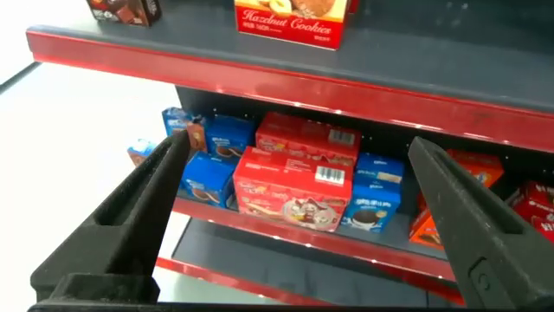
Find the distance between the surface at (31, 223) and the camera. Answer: 42.3 inches
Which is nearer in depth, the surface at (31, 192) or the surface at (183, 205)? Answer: the surface at (183, 205)
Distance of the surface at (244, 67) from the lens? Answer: 13.9 inches
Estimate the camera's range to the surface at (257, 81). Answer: 14.1 inches
